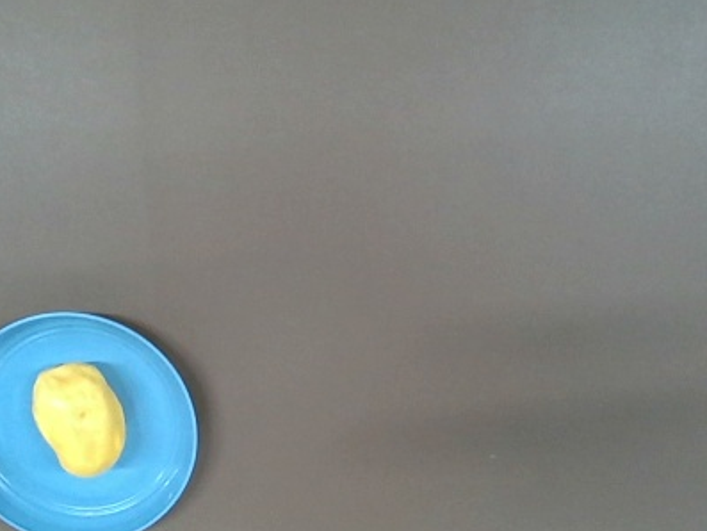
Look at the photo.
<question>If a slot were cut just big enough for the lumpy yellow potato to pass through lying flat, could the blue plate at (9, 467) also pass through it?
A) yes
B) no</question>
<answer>B</answer>
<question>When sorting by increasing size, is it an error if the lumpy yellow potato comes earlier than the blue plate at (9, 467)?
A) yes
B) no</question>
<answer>B</answer>
